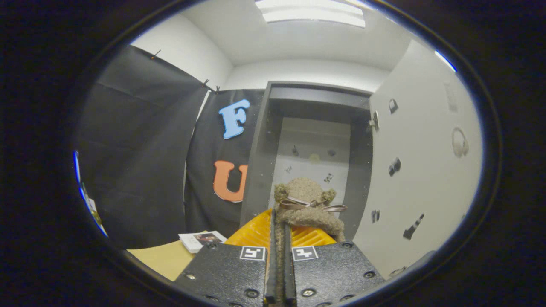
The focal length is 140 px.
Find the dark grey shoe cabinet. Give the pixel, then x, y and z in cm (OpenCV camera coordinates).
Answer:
(273, 140), at (-1.5, -8.8, 58.5)

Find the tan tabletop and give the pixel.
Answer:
[164,258]

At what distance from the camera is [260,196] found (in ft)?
1.674

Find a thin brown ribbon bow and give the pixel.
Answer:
(308,204)

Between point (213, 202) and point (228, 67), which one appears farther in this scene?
point (228, 67)

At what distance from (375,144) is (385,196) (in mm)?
176

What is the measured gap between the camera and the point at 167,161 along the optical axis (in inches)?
30.46

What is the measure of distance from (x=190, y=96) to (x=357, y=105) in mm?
1158

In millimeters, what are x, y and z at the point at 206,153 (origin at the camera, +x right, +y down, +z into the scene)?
(-519, -45, 938)

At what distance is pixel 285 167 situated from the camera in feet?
2.154

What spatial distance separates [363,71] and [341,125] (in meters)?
1.208

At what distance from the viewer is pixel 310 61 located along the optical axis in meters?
1.239

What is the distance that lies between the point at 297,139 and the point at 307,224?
1.960 ft

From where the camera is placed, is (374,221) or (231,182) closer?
(374,221)

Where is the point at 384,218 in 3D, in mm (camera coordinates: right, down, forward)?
(226, 144, 201)

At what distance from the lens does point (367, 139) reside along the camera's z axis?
41.4cm

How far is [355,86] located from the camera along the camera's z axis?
1.030m

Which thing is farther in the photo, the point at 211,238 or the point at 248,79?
the point at 248,79

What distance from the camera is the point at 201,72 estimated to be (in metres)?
1.118

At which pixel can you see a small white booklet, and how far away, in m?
(200, 240), 0.559 m

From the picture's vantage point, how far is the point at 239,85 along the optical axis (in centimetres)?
137.7
